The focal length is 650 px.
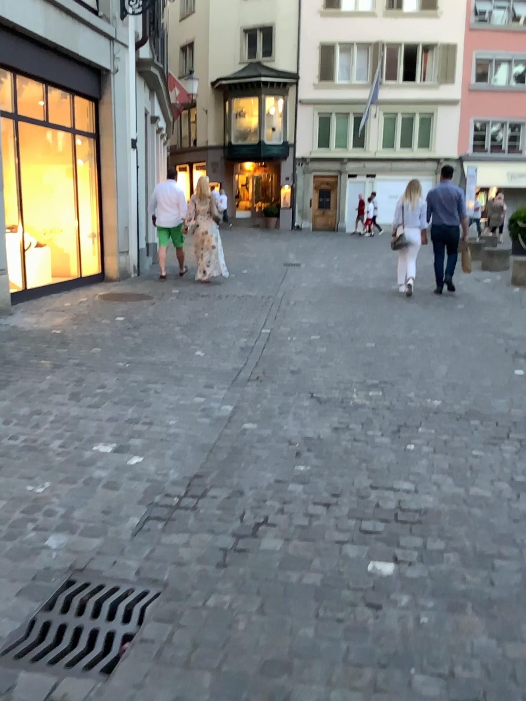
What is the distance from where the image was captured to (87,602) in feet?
7.47

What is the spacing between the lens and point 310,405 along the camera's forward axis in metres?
4.30

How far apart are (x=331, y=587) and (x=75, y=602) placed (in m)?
0.88

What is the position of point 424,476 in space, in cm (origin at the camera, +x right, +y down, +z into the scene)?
(78, 61, 320)

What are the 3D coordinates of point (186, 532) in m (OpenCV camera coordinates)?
(-0.31, 0.75, 2.72)

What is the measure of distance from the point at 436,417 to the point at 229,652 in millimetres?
2405

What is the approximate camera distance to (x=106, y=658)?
199 centimetres

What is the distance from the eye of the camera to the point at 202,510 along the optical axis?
114 inches

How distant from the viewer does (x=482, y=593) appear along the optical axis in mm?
2258

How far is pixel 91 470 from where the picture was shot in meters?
3.27

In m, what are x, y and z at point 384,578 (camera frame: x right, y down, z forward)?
(0.43, 0.81, 2.36)

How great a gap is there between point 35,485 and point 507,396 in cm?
307

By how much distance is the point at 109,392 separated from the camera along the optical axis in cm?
447

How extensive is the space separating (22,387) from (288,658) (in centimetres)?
312

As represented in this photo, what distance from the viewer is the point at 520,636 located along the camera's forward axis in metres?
2.04

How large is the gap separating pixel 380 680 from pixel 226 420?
229 cm

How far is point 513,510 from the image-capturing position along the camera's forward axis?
285 cm
